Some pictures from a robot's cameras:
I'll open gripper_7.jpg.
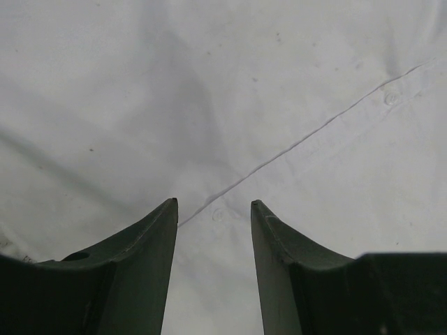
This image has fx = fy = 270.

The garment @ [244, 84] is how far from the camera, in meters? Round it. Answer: 0.20 m
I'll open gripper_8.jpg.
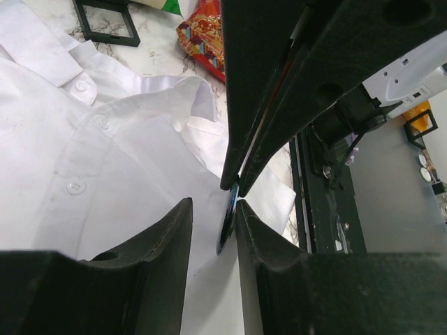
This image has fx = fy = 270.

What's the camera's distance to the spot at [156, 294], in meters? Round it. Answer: 0.07 m
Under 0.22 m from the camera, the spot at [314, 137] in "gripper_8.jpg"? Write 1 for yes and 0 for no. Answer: 0
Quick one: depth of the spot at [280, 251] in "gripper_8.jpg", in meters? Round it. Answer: 0.08 m
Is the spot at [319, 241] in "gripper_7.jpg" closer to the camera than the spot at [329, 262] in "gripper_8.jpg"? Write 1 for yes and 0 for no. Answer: 0
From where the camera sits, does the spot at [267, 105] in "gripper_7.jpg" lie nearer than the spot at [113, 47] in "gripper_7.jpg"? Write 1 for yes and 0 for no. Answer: 0
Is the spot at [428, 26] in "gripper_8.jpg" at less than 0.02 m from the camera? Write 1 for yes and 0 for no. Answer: 0
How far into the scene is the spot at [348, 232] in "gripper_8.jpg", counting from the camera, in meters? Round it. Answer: 0.46 m
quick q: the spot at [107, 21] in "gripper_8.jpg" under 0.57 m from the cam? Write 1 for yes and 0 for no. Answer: 1
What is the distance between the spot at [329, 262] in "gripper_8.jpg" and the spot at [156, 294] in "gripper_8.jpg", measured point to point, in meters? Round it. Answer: 0.06 m
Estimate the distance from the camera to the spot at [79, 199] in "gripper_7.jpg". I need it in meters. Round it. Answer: 0.19 m
